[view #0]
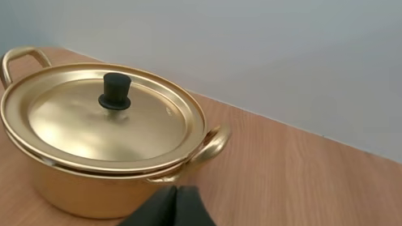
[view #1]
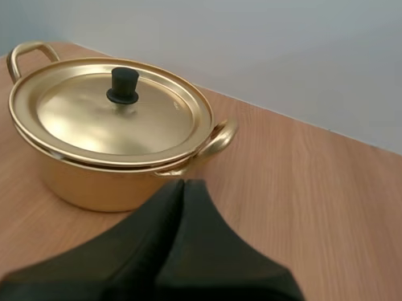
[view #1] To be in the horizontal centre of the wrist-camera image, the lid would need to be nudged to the right.
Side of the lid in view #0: left.
